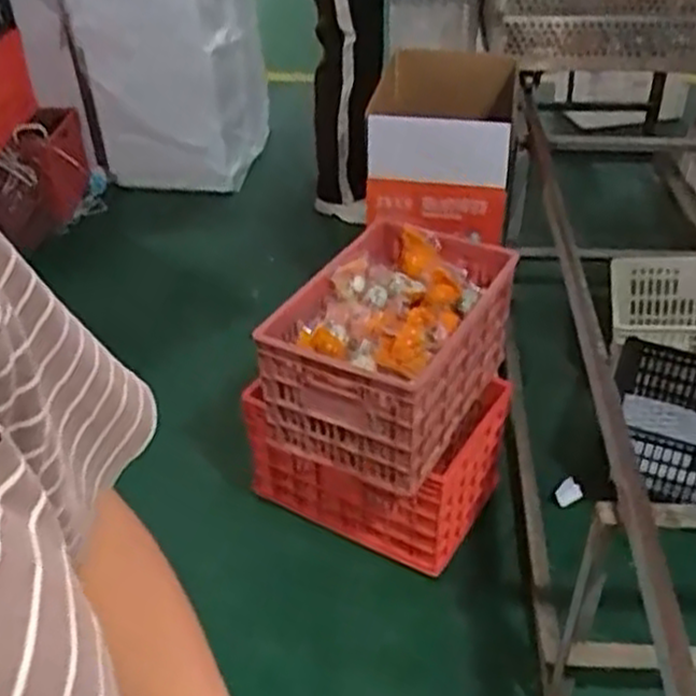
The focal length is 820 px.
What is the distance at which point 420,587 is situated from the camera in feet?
5.41

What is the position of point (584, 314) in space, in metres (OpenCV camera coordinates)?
(0.420, -0.059, 1.439)

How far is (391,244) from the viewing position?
174.7 centimetres

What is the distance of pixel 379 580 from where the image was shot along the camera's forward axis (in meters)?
1.71

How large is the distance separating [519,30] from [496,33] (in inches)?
5.40

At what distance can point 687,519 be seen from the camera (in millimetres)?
1067

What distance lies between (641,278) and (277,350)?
1159mm

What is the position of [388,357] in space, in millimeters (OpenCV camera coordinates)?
(72, 17, 1443)

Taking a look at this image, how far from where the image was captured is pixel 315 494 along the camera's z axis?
1685 mm

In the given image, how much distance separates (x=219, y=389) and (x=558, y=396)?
0.95 m

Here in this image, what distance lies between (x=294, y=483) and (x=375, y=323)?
433 millimetres

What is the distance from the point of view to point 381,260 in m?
1.78

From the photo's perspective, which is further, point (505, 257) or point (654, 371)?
point (654, 371)

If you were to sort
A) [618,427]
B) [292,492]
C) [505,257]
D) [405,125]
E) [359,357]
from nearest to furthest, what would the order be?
[618,427]
[359,357]
[505,257]
[292,492]
[405,125]

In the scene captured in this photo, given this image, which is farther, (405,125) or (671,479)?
(405,125)

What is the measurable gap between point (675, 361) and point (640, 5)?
0.99m

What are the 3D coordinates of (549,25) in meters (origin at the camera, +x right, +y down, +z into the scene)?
(0.509, -0.815, 2.055)

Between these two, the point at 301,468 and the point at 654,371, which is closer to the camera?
the point at 301,468

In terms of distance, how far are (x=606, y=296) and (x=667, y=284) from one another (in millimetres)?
169

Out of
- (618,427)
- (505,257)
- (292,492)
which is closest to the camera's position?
(618,427)

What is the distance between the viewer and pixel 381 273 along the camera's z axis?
165.6 cm

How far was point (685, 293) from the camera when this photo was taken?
7.121 ft

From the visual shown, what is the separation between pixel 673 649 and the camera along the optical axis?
1.03 metres
